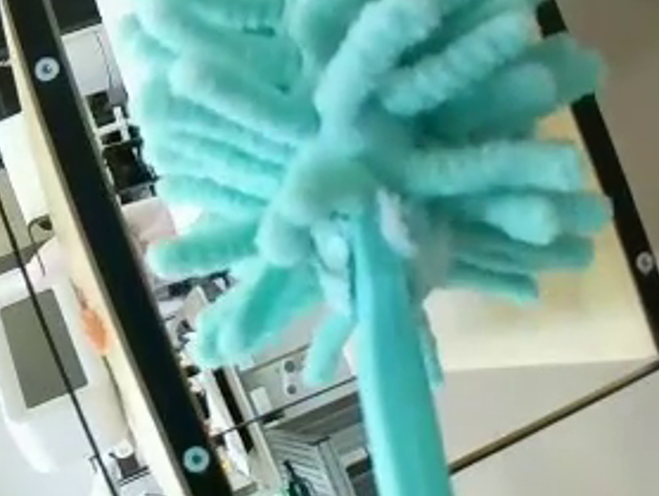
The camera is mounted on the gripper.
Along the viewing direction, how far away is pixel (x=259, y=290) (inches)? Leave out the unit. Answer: 6.1
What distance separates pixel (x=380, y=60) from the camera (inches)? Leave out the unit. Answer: 5.3
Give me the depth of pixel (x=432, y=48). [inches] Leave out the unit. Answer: 5.4
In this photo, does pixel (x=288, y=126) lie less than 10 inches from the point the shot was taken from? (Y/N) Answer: Y.
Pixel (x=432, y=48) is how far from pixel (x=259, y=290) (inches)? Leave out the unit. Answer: 2.1
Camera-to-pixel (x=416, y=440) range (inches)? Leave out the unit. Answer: 4.9
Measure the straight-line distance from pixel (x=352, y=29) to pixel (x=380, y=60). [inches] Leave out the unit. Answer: 0.3
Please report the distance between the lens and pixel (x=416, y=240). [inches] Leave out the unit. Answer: 5.4
